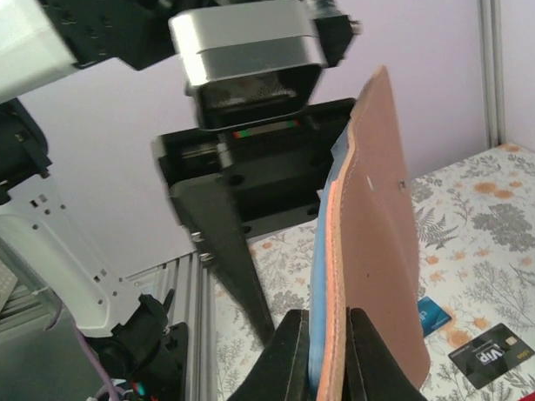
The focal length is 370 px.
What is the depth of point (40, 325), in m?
0.737
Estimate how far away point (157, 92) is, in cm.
65.3
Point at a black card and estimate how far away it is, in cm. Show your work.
Location: (496, 352)
Edges: (480, 336), (503, 373)
Size in pixels = √((503 − 480)² + (373 − 336)²) = 44 px
Actual size ≈ 4.9 cm
Depth = focal length × actual size / size in pixels = 370 × 4.9 / 44 = 41.2 cm
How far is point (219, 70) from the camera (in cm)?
11.6
